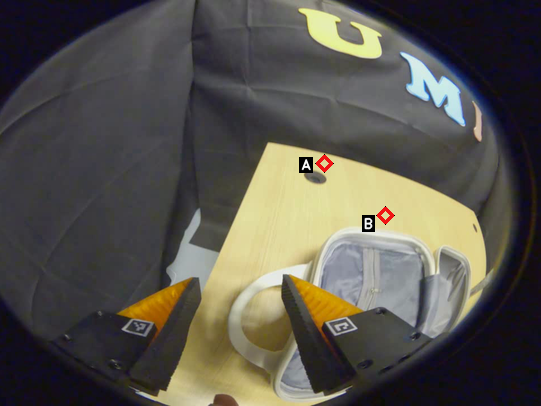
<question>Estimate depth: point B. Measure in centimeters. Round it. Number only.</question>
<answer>42</answer>
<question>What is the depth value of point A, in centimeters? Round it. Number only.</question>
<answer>58</answer>
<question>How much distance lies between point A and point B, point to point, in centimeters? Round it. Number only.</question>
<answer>28</answer>
